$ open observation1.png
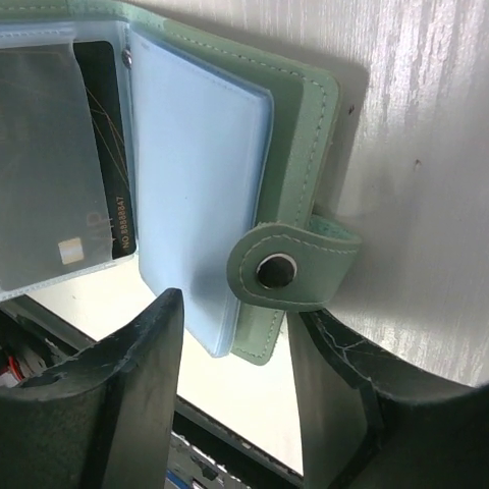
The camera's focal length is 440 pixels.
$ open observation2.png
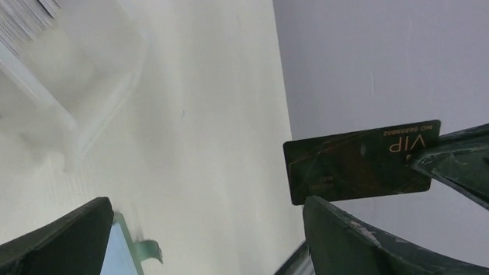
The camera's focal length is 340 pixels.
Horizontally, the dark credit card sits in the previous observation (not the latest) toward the left.
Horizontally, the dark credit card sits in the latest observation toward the right.
